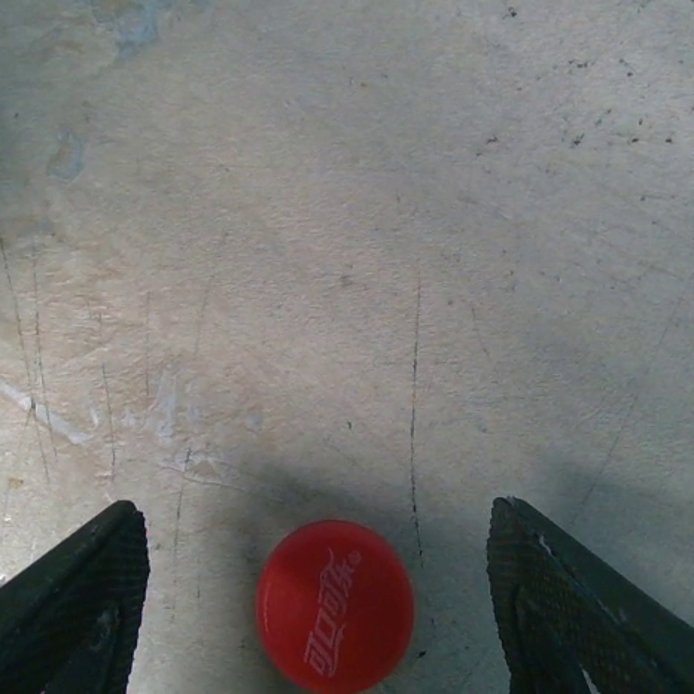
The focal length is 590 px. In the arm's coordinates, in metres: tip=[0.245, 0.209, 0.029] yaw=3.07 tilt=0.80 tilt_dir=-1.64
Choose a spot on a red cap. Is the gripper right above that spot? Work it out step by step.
Red cap: at (335, 600)
Spot straight below the gripper: (320, 530)
Error right in the image ≈ 0.003 m
Error up in the image ≈ -0.012 m
Image right, in the arm's axes = (cos(yaw), sin(yaw)) = (cos(3.07), sin(3.07)) = (-0.997, 0.072)
Image up, in the arm's axes = (-sin(yaw), cos(yaw)) = (-0.072, -0.997)
Move = error right × image right + error up × image up = 0.003 × (-0.997, 0.072) + (-0.012) × (-0.072, -0.997) = (-0.002, 0.012) m
Target = tip + move = (0.245, 0.209) + (-0.002, 0.012) = (0.243, 0.221) m
Length of the move = √((-0.002)² + 0.012²) = 0.012 m
Lined up (within 0.02 m)? 0.012 < 0.02, so yes
